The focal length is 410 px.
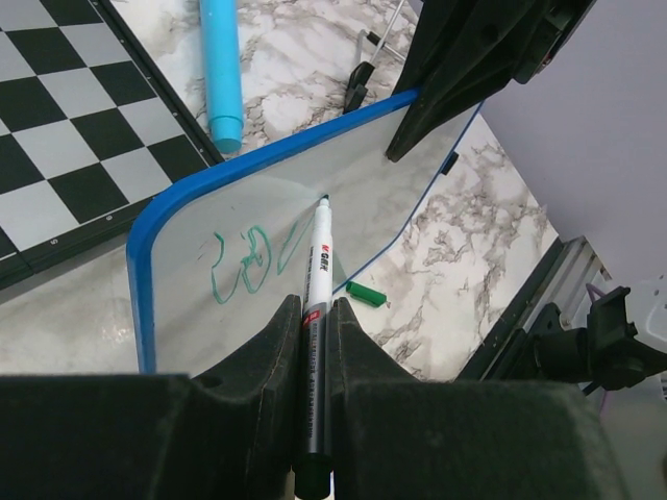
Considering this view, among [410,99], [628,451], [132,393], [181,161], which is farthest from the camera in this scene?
[628,451]

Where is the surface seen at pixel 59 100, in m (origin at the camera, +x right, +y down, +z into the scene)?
(-0.191, -0.107, 0.279)

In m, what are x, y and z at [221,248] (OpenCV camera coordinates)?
(-0.043, -0.002, 0.153)

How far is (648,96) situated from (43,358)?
76.3 centimetres

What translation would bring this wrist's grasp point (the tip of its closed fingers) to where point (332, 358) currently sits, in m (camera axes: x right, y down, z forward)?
(0.006, 0.004, -0.060)

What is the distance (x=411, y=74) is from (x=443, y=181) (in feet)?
1.20

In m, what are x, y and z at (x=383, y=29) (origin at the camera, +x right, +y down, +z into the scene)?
(0.069, -0.335, 0.602)

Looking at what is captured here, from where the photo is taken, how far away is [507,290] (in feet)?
1.78

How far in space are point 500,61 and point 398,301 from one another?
26.3cm

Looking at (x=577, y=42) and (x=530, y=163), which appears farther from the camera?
(x=530, y=163)

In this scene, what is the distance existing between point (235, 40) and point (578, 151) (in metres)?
0.57

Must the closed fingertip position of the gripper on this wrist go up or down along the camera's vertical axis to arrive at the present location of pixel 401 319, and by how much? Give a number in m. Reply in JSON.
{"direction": "down", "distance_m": 0.047}

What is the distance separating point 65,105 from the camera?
28.0cm

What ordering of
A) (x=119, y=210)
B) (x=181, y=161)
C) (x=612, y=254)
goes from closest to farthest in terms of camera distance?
(x=119, y=210)
(x=181, y=161)
(x=612, y=254)

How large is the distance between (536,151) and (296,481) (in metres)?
0.75

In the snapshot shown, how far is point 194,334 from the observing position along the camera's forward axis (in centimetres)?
19.0

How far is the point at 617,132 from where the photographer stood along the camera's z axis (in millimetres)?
618

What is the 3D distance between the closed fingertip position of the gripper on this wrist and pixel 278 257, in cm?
6.4

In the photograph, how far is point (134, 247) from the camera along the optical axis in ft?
0.37

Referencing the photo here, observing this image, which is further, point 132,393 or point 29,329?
point 29,329

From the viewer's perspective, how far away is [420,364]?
1.346 ft

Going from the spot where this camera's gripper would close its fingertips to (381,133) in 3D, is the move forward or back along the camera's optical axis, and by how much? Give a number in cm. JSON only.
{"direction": "forward", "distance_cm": 5.1}

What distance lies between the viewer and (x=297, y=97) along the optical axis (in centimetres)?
44.6

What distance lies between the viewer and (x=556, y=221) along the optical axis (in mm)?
734

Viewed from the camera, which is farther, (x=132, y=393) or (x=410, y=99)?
(x=410, y=99)

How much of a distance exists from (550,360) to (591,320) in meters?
0.07

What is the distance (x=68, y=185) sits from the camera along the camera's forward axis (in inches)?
10.37
